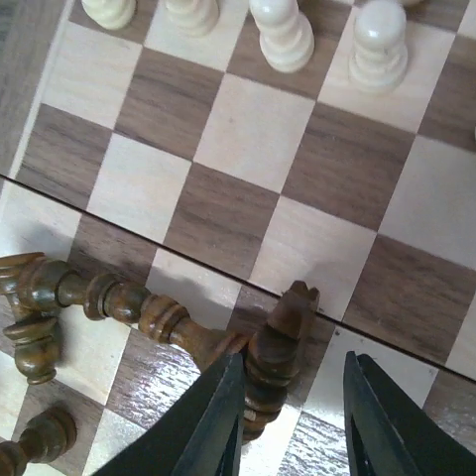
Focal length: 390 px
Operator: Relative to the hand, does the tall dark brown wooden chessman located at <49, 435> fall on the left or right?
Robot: That's left.
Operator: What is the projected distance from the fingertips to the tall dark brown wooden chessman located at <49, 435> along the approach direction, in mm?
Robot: Something like 13mm.
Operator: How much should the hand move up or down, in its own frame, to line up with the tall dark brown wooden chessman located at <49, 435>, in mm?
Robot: It's 39mm down.
